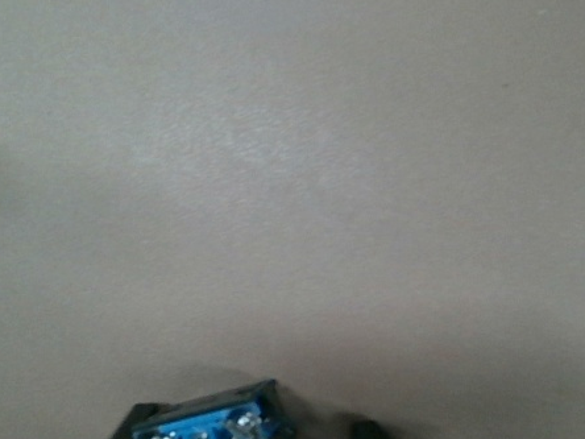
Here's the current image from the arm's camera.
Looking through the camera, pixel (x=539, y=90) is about 0.14 m away.
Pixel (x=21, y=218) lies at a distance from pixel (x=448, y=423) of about 0.14 m.
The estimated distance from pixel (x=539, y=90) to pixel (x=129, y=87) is 0.12 m.
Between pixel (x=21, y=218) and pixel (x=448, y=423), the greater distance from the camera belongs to pixel (x=21, y=218).
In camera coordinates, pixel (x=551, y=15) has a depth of 0.14 m.
